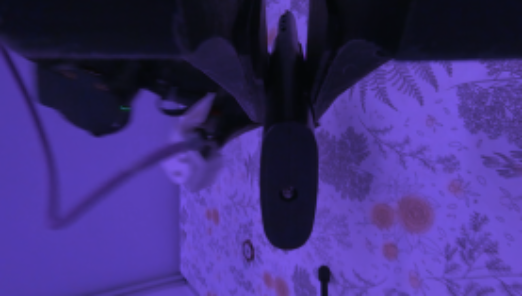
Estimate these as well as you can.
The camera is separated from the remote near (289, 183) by 3.2 inches.
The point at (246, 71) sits 3.4 inches from the camera.
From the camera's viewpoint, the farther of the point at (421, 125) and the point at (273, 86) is the point at (421, 125).
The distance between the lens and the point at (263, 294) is 22.6 inches.
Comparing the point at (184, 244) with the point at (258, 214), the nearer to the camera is the point at (258, 214).
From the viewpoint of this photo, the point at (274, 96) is 3.6 inches away.
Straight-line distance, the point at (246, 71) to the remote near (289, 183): 1.2 inches.
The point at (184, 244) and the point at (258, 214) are 16.9 inches apart.
